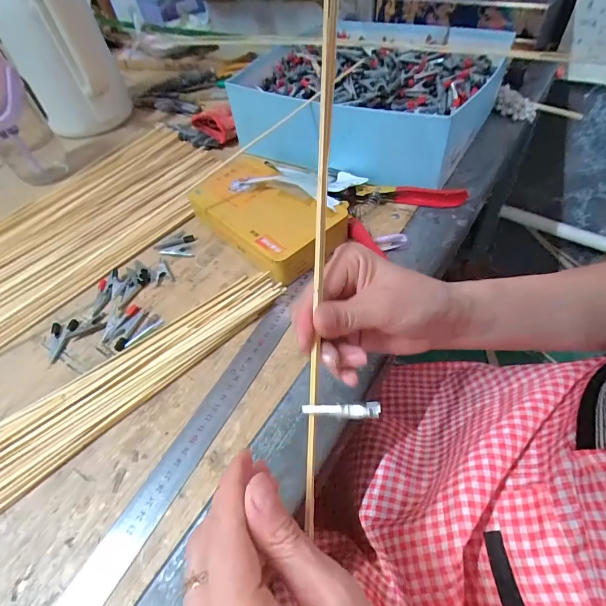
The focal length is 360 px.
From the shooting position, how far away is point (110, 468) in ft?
0.927

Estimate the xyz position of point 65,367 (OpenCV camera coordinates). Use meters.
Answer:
(-0.227, 0.062, 0.343)

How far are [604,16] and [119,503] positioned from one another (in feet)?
3.386

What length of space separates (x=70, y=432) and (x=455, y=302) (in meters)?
0.318

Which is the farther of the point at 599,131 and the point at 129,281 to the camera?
the point at 599,131

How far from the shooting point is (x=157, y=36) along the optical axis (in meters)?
0.816

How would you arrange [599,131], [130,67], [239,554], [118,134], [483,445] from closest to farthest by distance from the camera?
[239,554]
[483,445]
[118,134]
[599,131]
[130,67]

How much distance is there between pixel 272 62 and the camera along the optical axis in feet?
1.873

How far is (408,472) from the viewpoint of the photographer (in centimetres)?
32.5

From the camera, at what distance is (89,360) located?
1.129 ft

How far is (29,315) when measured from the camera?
386 mm

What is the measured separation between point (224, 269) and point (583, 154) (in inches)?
34.43

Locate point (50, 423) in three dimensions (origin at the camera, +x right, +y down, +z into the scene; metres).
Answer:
(-0.212, 0.101, 0.301)

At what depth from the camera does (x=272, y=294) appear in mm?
355

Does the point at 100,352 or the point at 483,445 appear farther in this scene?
the point at 100,352

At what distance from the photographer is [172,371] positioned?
330 mm

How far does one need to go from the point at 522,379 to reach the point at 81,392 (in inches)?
16.04

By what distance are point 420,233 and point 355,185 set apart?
99 millimetres

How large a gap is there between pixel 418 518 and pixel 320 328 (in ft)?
0.592

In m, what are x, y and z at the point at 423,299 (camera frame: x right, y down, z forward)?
(0.077, -0.002, 0.230)

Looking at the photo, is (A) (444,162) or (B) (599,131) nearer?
(A) (444,162)

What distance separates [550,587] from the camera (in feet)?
0.757

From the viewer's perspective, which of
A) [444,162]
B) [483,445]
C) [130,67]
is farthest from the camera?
[130,67]
